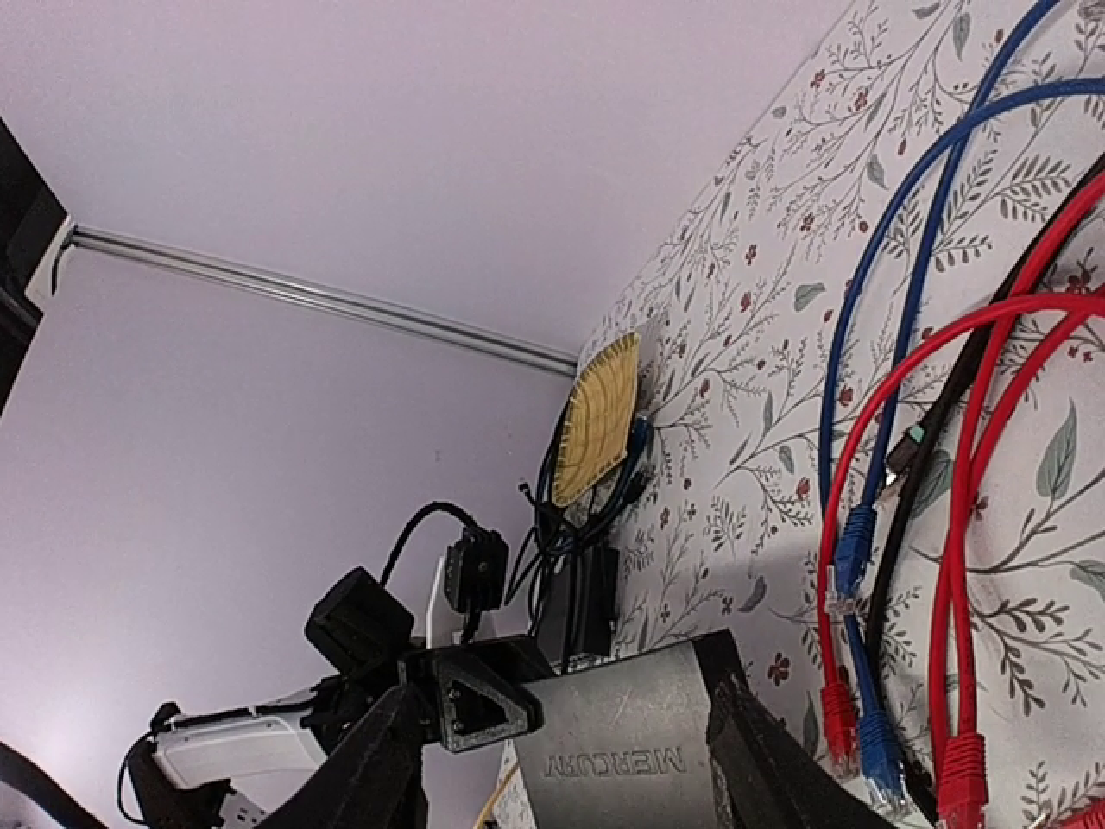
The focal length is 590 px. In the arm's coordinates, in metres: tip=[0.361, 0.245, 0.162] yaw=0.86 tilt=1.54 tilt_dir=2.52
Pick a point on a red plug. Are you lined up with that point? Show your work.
Red plug: pixel (960, 793)
Going straight down, the gripper lands at: (1042, 720)
Error right in the picture ~ -0.014 m
Error up in the picture ~ -0.013 m
Picture right, in the arm's axes = (cos(yaw), sin(yaw)) = (cos(0.86), sin(0.86)) = (0.652, 0.758)
Picture up, in the arm's axes = (-sin(yaw), cos(yaw)) = (-0.758, 0.652)
Move = error right * picture right + error up * picture up = -0.014 * (0.652, 0.758) + (-0.013) * (-0.758, 0.652) = (0.001, -0.019) m
Target = tip + move = (0.361, 0.245) + (0.001, -0.019) = (0.362, 0.226) m
Distance to move = sqrt(0.001**2 + (-0.019)**2) = 0.019 m
Lined up (within 0.02 m)? 0.019 < 0.02, so yes
